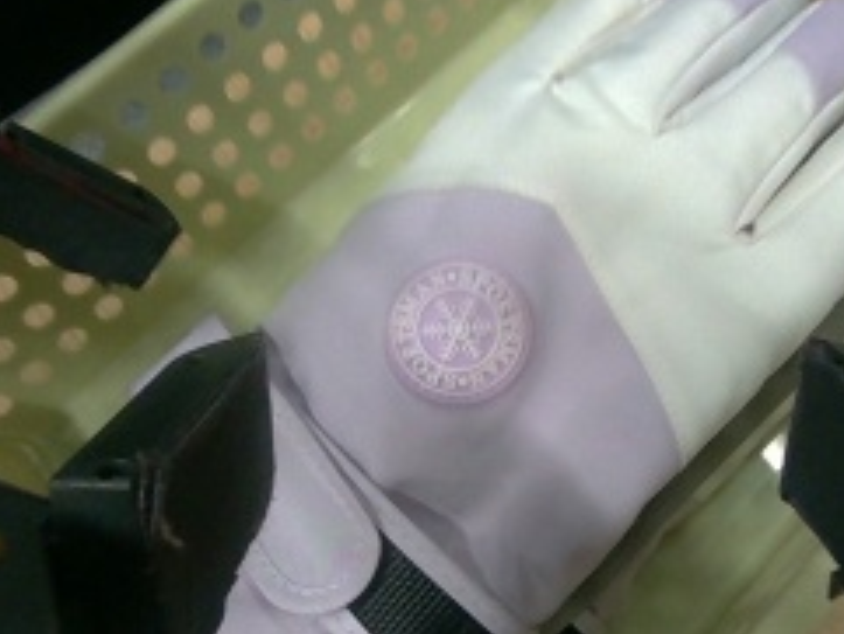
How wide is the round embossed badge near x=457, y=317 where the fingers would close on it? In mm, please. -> about 28 millimeters
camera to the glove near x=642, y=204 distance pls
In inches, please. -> about 6 inches
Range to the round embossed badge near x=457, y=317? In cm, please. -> about 15 centimeters
